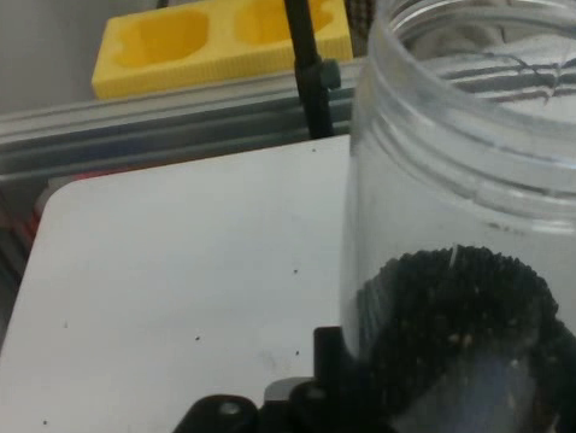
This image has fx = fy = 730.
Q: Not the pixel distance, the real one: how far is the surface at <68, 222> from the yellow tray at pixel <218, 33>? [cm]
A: 33.7
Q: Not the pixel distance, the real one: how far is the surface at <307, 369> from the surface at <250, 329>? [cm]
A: 5.8
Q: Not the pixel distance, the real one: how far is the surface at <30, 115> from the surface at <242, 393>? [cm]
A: 51.5
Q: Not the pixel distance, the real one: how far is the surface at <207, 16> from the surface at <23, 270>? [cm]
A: 41.1
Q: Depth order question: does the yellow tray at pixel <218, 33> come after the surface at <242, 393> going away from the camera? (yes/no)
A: Yes.
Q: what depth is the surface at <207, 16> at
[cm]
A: 91.2
